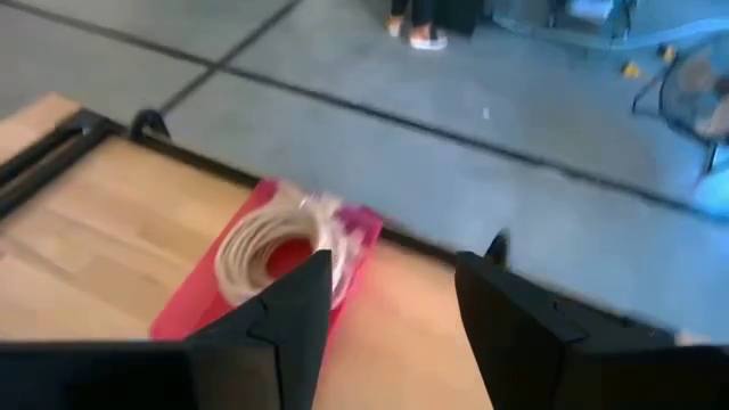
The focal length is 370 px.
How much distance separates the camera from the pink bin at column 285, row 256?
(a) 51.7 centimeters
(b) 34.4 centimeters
(a)
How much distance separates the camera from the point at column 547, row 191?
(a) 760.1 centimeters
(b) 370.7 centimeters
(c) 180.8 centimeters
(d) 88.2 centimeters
(c)
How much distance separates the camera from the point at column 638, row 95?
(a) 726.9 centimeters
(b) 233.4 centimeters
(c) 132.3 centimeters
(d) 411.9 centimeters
(b)
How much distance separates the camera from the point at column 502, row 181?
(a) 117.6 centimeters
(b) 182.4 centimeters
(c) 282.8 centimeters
(b)
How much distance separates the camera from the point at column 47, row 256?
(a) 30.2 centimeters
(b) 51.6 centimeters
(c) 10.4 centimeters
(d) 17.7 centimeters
(b)
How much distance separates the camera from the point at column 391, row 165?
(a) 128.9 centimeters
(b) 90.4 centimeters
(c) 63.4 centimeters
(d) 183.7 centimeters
(d)
